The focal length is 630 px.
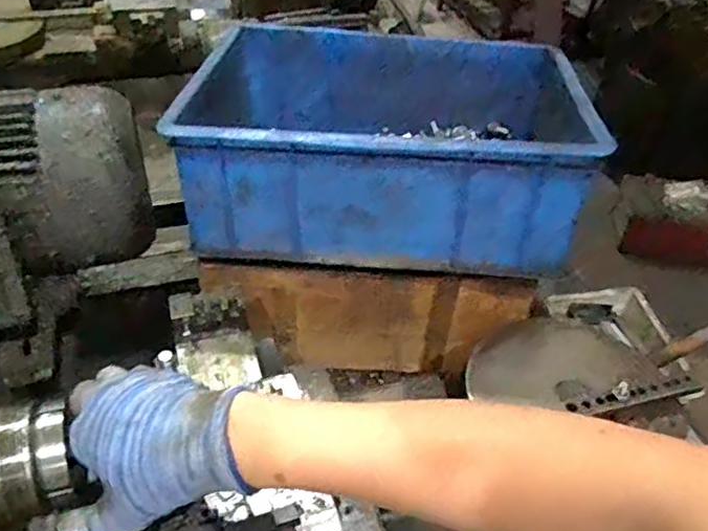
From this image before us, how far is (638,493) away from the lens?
26.1 centimetres

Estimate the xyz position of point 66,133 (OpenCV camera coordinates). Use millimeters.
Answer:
(-279, -128, 614)

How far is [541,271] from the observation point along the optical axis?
0.642 m

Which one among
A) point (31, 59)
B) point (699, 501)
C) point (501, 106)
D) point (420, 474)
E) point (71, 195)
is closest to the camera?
point (699, 501)

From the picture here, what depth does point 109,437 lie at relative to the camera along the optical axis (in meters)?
0.344

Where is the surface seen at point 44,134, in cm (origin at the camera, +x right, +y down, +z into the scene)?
(-30.4, -12.8, 62.0)

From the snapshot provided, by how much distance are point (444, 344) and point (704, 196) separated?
5.681 ft

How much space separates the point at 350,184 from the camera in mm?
580

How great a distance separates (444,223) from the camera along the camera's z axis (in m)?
0.601

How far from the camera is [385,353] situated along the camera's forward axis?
737 mm

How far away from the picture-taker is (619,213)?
2289 millimetres

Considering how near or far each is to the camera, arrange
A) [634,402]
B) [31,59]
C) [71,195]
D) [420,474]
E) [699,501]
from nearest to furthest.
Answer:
[699,501] < [420,474] < [634,402] < [71,195] < [31,59]

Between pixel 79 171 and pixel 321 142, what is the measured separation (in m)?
0.258

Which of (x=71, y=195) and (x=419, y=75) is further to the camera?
(x=419, y=75)

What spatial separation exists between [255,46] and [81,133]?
0.874 feet

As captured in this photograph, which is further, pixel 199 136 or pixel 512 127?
pixel 512 127

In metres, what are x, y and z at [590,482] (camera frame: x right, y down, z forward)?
(0.101, 0.092, 0.268)

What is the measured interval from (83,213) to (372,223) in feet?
0.980

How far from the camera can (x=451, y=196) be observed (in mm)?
580

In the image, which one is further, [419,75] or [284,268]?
[419,75]

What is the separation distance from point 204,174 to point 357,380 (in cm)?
32.0

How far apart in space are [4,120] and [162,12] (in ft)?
1.950

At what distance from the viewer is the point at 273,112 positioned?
2.771ft
